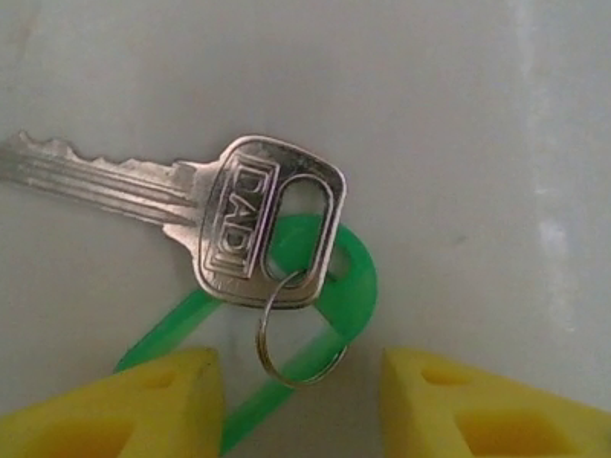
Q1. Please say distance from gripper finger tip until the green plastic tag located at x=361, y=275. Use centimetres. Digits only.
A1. 1.9

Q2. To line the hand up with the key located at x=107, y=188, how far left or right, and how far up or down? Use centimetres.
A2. left 2.9, up 2.8

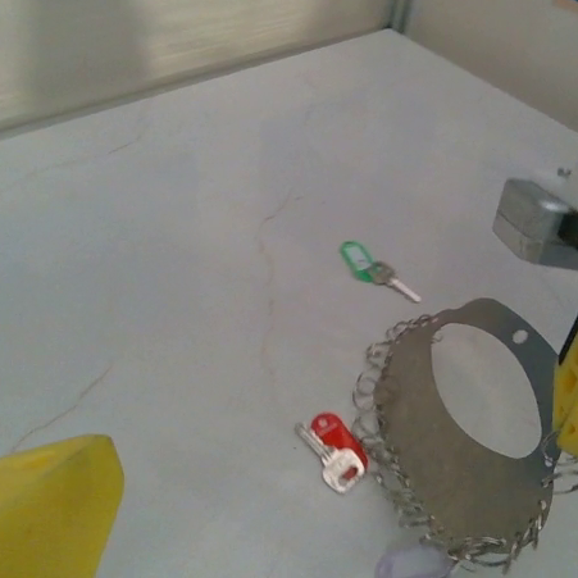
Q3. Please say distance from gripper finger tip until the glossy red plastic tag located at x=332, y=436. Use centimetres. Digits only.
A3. 24.9

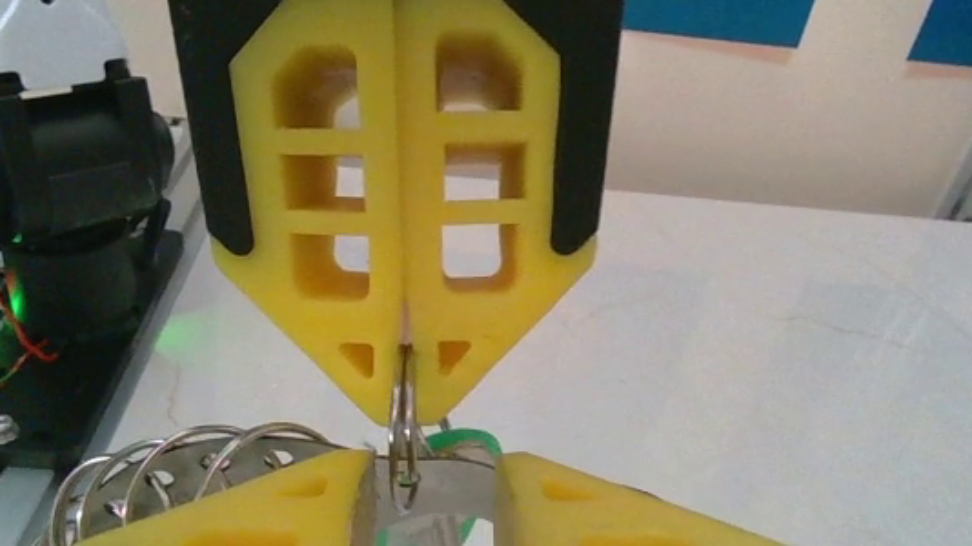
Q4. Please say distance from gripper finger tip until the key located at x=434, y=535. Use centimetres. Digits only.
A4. 2.1

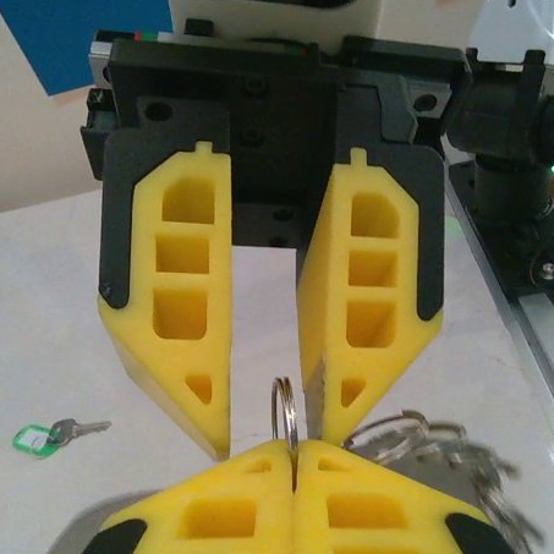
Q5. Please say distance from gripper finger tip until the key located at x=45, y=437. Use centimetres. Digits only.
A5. 36.9

